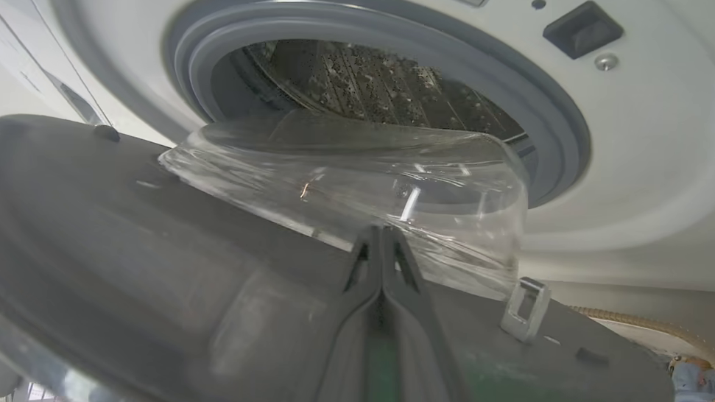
Pixel [712, 264] has a depth from the camera of 29.9 cm.
Of pixel [646, 71] and pixel [697, 11], the shallower in depth is pixel [697, 11].
The range from the camera to pixel [649, 19] is 10.6 cm.
From where the picture was taken, pixel [598, 78] is about 14.0 cm away.
Measured from the camera, pixel [204, 18] is 18.5 cm away.
The camera is separated from pixel [650, 107] by 14.6 cm.
